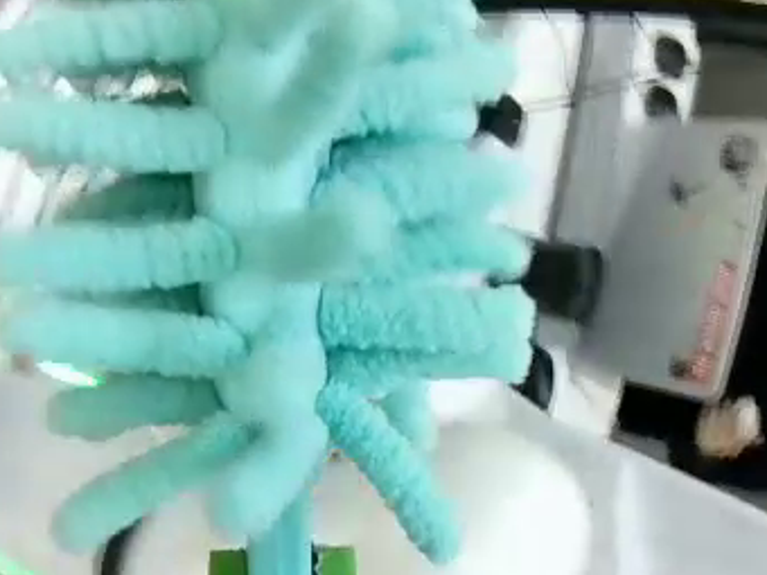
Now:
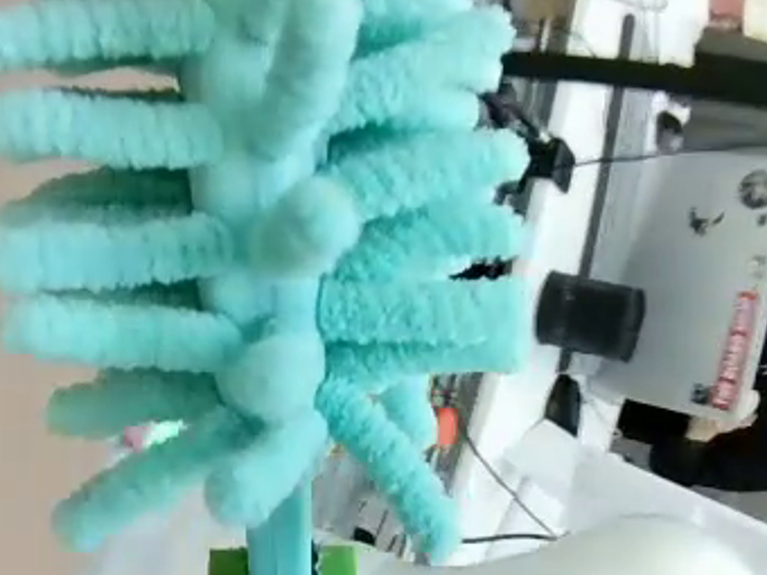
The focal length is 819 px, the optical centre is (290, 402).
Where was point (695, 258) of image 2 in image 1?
[674, 227]
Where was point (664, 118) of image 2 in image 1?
[654, 91]
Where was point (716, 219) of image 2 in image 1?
[695, 187]
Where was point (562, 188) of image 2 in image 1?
[510, 144]
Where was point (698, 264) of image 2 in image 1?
[676, 234]
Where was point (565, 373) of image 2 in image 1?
[537, 345]
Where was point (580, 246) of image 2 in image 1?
[541, 209]
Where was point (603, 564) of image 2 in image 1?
hidden
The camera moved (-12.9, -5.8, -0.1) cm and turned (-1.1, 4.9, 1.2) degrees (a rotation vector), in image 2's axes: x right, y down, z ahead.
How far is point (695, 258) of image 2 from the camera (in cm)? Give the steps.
In image 1: (674, 227)
Lens distortion: too large to triangulate
Estimated depth ~ 94.3 cm
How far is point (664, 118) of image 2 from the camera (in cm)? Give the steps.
In image 1: (654, 91)
Lens distortion: too large to triangulate
Estimated depth ~ 107.7 cm
